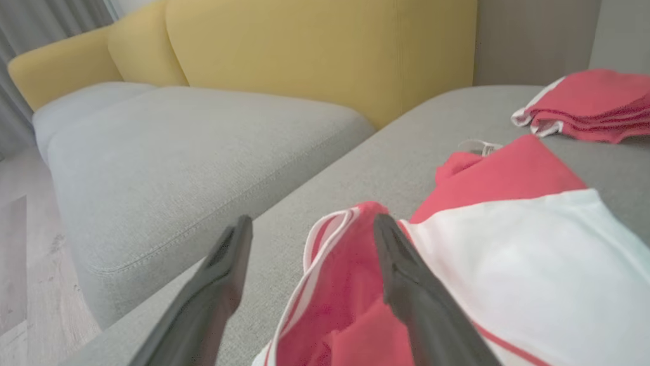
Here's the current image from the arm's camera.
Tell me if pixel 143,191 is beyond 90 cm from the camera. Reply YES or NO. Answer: NO.
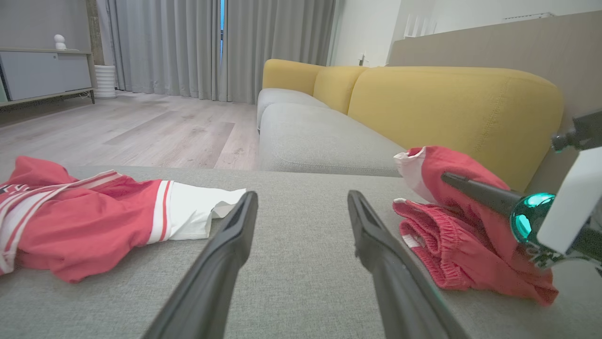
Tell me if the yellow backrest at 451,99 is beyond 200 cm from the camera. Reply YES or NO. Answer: NO.
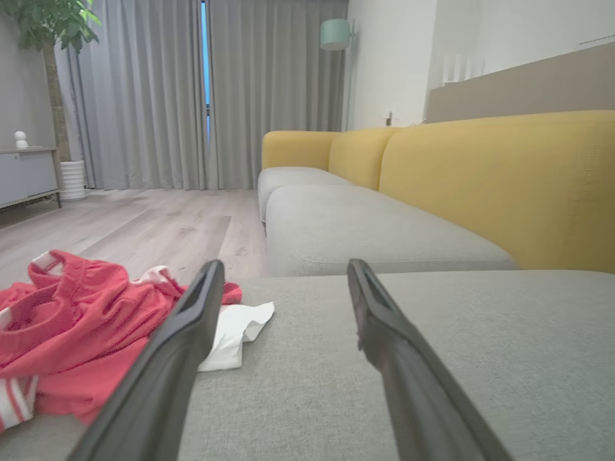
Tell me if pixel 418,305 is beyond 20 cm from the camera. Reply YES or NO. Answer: YES.
